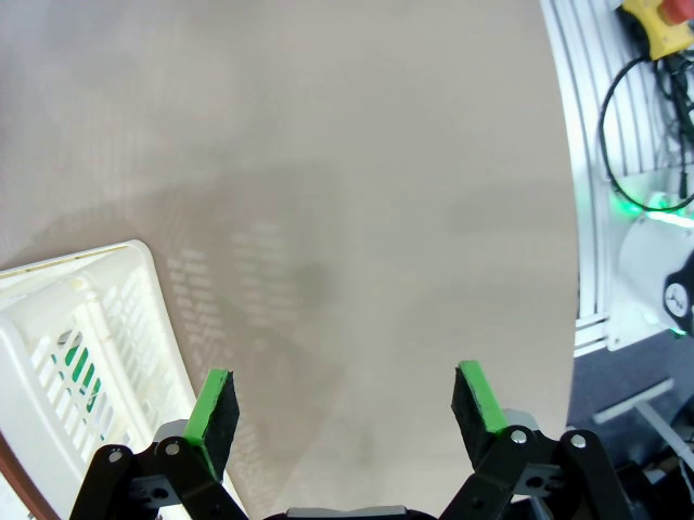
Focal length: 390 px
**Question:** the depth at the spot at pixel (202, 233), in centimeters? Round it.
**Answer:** 29

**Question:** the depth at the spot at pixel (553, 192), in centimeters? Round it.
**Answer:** 28

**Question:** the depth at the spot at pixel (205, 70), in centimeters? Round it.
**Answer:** 25

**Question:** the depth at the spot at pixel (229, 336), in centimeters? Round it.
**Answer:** 31

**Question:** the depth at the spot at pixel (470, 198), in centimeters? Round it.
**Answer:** 28

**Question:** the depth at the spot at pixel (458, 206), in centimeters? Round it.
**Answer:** 28

